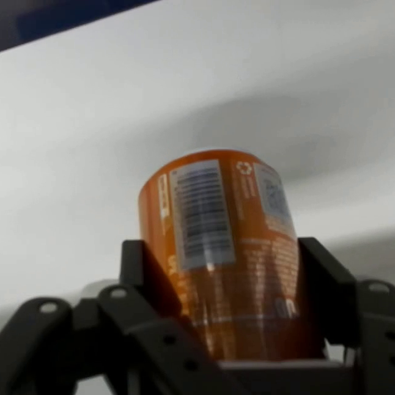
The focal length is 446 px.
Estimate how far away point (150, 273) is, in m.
0.15
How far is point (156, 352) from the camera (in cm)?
8.9
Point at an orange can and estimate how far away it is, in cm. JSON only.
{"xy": [228, 263], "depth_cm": 13.2}
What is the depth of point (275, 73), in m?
0.19
